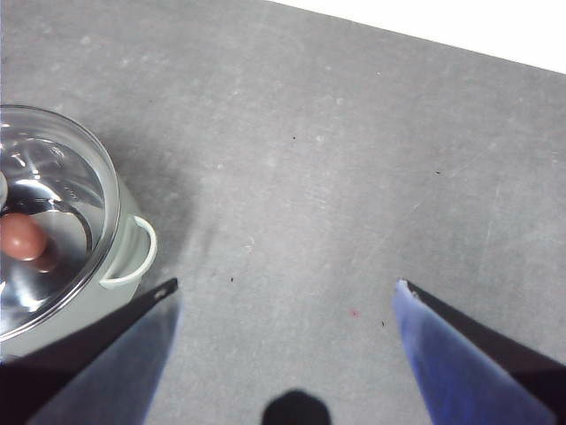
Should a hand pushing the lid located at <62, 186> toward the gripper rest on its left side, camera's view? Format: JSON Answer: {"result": "yes"}
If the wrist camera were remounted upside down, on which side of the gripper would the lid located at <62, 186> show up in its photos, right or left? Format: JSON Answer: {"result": "right"}
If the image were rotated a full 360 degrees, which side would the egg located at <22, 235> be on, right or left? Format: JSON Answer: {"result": "left"}
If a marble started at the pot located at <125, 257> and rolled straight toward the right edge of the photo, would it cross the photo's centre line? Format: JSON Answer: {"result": "yes"}
